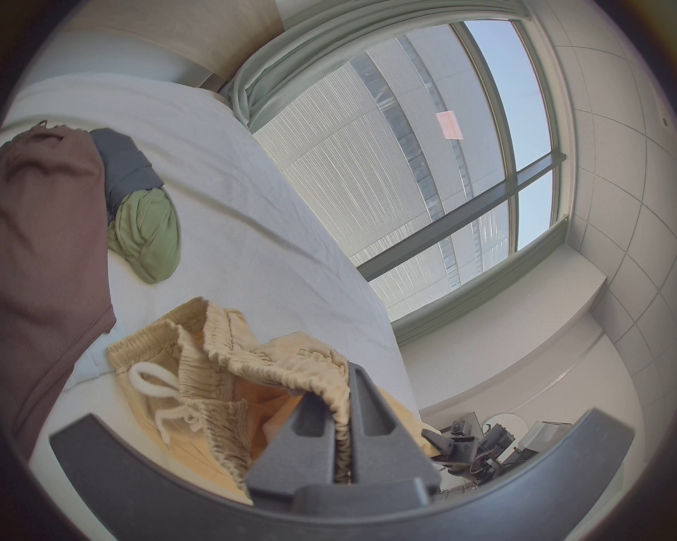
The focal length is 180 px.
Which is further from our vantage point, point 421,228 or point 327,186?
point 421,228

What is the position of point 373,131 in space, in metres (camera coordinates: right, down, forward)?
(0.232, -0.887, 0.974)

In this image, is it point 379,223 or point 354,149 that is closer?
point 354,149

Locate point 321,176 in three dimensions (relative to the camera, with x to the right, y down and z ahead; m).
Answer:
(-0.102, -0.621, 1.121)

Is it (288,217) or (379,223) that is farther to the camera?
(379,223)

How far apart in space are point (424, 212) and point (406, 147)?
1.740 ft

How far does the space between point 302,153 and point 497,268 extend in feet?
6.823

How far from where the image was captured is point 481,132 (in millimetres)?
954

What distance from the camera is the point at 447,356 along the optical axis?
1.697 m

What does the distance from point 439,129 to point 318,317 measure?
1.431 metres

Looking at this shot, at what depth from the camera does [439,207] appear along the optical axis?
1.336 m

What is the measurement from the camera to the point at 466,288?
1620 millimetres

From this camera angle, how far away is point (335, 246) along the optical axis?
115.3 cm

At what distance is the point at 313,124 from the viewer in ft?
2.985

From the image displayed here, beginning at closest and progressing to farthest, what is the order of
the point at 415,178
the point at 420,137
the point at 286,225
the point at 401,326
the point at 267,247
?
the point at 267,247
the point at 286,225
the point at 420,137
the point at 415,178
the point at 401,326

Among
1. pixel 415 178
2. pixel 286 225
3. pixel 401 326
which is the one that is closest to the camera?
pixel 286 225

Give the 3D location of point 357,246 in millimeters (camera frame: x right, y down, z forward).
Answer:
(163, -197, 1474)

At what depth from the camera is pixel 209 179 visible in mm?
352

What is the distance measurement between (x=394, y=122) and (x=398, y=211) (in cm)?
63.1

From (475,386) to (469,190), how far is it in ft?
6.205

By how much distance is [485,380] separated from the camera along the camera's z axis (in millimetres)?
1337

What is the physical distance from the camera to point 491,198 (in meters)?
1.199

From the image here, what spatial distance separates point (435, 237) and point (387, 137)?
824 millimetres
